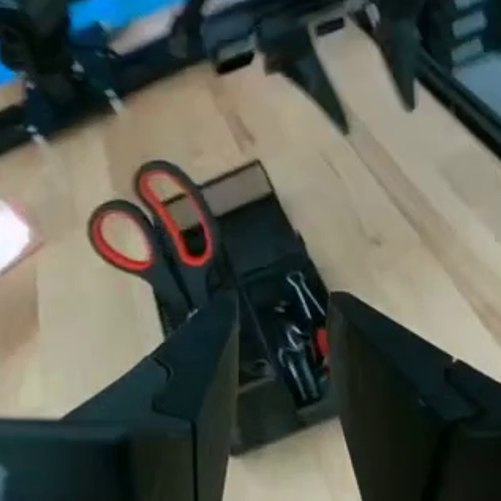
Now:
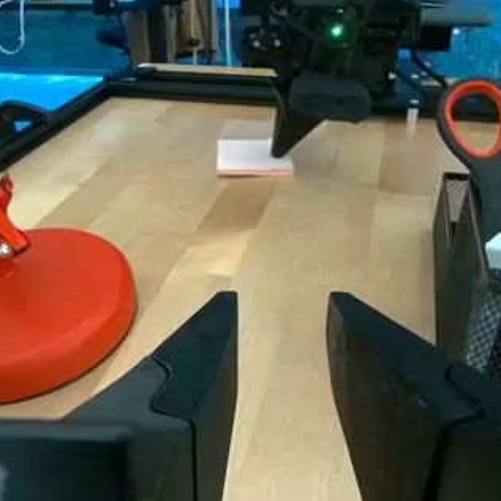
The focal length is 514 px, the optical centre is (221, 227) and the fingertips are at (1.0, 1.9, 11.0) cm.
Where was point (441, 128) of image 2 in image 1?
[102, 248]
